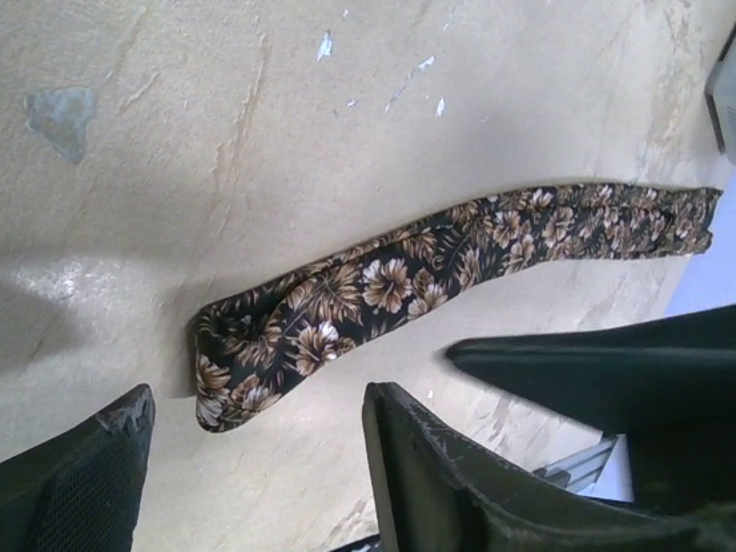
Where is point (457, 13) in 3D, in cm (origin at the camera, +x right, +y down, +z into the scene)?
(3.2, -9.8, 22.2)

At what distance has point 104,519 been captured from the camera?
10.1 cm

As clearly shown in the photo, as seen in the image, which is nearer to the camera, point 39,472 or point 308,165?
point 39,472

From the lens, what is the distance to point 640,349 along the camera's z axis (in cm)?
15.6

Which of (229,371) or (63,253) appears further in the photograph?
(229,371)

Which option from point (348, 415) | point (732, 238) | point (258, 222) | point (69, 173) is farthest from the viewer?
point (732, 238)

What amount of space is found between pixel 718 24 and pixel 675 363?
16.50 inches

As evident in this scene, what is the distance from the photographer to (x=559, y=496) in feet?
0.266

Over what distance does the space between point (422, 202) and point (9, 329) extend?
169 millimetres

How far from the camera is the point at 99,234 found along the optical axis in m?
0.141

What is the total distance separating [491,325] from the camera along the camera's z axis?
36.1 cm

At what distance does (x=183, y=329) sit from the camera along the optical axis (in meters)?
0.174

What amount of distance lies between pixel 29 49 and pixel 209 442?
141 millimetres

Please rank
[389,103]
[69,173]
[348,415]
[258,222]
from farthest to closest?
[348,415], [389,103], [258,222], [69,173]

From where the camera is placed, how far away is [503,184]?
30.2 centimetres

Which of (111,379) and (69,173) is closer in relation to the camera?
(69,173)

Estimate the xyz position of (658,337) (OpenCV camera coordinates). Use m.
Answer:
(0.075, 0.016, 0.158)

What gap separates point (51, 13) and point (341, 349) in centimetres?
14.3

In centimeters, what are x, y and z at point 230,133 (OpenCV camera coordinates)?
(-4.0, -4.1, 16.2)

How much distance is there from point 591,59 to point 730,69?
240 millimetres

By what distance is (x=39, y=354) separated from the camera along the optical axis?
0.459 ft

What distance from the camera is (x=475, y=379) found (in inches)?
6.68

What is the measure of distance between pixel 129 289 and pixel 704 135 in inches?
22.23
